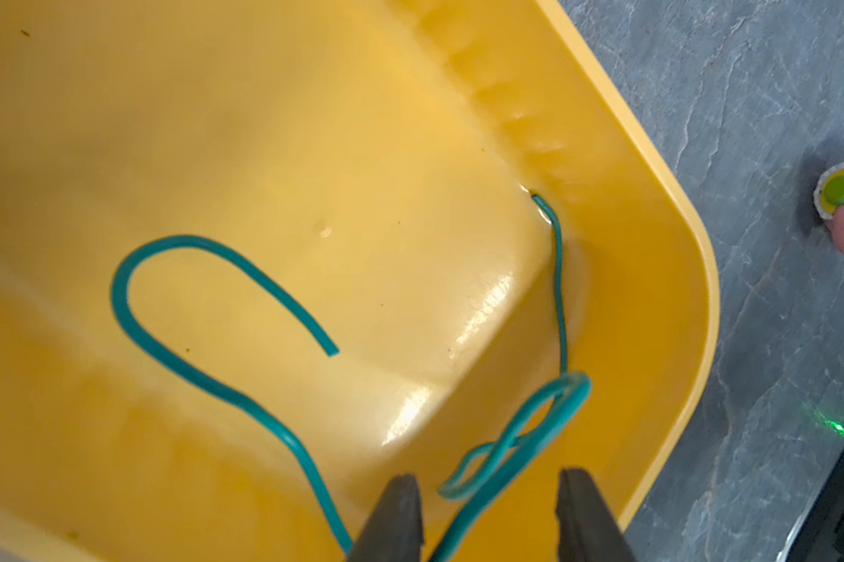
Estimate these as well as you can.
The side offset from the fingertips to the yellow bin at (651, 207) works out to 5.9cm right.
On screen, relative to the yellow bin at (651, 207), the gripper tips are lower.
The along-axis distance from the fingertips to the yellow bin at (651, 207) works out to 9.4cm.
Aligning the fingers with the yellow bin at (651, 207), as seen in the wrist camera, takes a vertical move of 1.2cm up.
